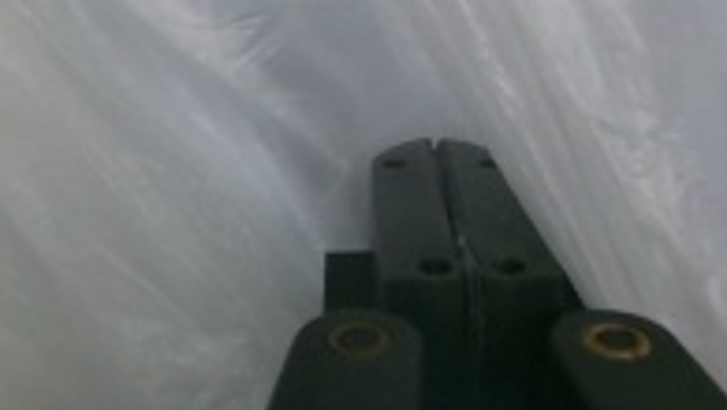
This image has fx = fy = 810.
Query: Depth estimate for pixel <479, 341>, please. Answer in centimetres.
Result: 7.8cm
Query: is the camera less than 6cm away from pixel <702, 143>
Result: no
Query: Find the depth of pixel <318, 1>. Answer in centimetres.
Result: 10.5cm
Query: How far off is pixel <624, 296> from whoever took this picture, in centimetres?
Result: 10.2cm
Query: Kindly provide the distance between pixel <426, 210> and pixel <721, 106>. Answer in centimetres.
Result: 4.6cm
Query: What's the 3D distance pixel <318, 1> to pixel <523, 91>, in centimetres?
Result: 2.9cm
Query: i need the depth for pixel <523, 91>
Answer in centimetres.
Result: 10.3cm
